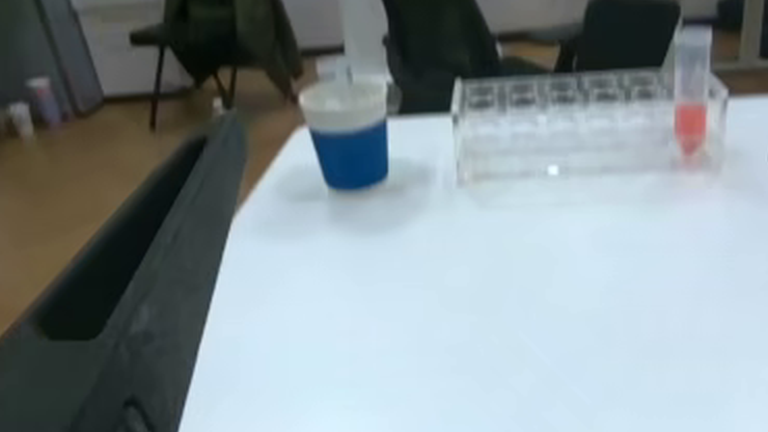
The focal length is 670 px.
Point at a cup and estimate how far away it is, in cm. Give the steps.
Position in the image: (341, 104)
Endpoints: (343, 82), (343, 190)
Span in pixels = 190 - 82 = 108 px
Real span ≈ 9.8 cm
Distance from the camera = focal length × real span / span in pixels = 670 × 9.8 / 108 = 60.8 cm
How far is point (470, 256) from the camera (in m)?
0.506
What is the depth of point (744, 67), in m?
2.888
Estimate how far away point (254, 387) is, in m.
0.402
